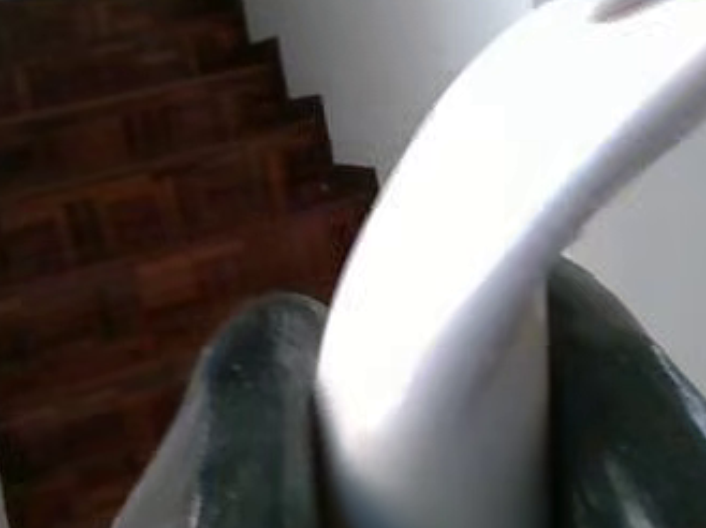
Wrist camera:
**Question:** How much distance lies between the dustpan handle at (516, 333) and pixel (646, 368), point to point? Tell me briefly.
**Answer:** 1.2 centimeters or so.

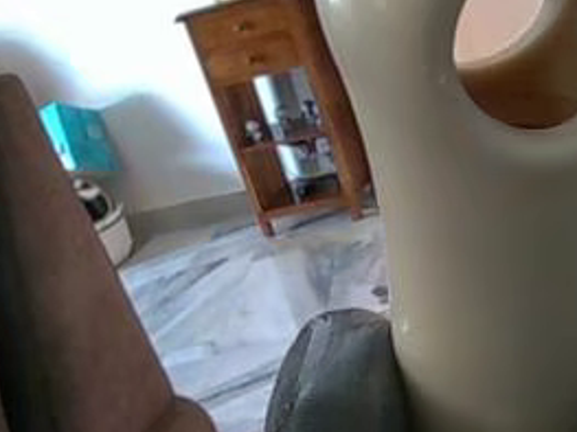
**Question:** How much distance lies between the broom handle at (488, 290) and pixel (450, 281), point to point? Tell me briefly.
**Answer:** 0.3 centimeters or so.

